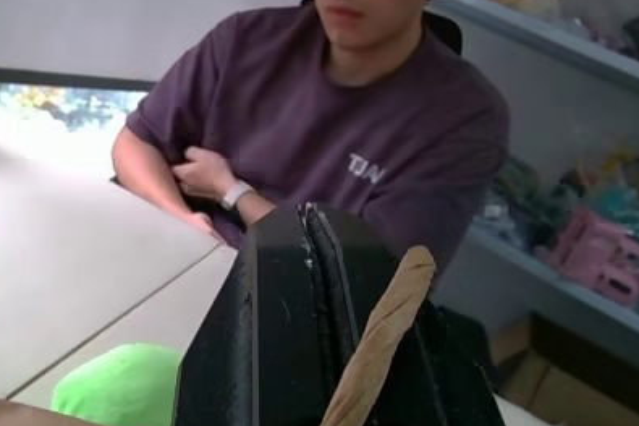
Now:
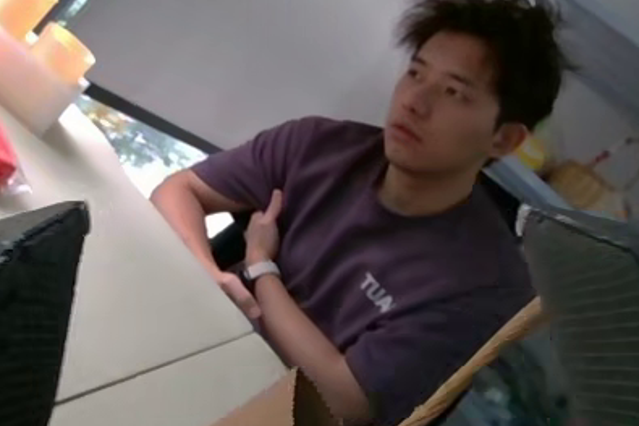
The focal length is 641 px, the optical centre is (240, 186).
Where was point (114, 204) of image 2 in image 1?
[40, 180]
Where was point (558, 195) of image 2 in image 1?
[491, 0]
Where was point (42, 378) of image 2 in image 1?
on the gripper
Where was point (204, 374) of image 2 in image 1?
[172, 305]
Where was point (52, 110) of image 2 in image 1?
out of view
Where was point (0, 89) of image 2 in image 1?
out of view
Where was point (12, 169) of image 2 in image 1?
out of view
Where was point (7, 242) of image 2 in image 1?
on the gripper
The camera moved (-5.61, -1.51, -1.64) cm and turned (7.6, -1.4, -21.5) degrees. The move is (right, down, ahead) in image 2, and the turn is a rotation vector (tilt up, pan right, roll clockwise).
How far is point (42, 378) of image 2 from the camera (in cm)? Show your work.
Match in image 1: it moves with the camera, so can't triangulate
Estimated depth ≈ 8.2 cm
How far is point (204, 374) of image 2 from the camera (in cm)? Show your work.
Match in image 1: (172, 305)
Lens distortion: small
With the camera's turn undone = (172, 305) rotated by (-7.6, 1.4, 21.5) degrees = (130, 361)
Parallax in x = 130 − 204 = -74 px
Pixels from centre = 130 − 240 = -110 px
Depth = (focal length × move right − pixels from centre × move ahead) ÷ parallax = (641 × (-5.61) − (-110) × (-1.64)) ÷ (-74) = (-3596.01 − 180.4) ÷ (-74) = -3776.41 ÷ (-74) = 51.0 cm
